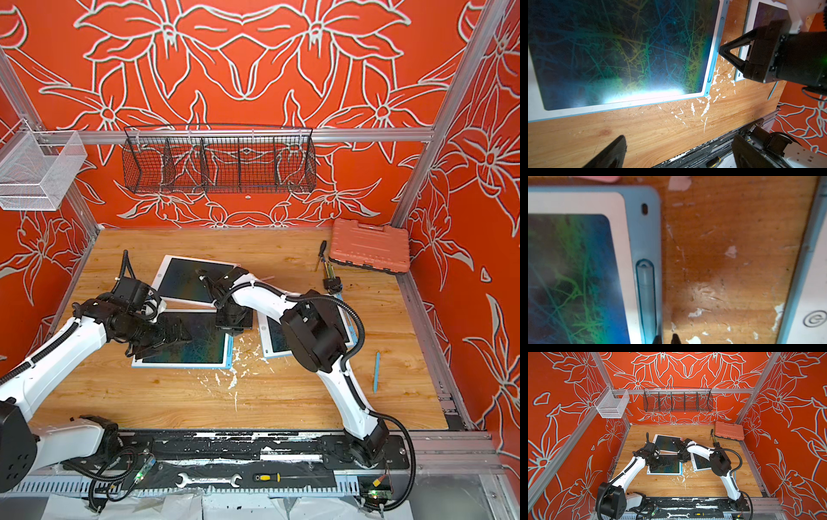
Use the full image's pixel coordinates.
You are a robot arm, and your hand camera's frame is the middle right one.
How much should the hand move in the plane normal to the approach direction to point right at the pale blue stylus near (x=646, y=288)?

1.4cm to the left, 3.8cm up

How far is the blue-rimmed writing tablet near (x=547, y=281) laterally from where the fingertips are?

7.4cm to the left

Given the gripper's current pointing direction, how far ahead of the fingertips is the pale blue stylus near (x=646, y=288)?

Approx. 0.6cm

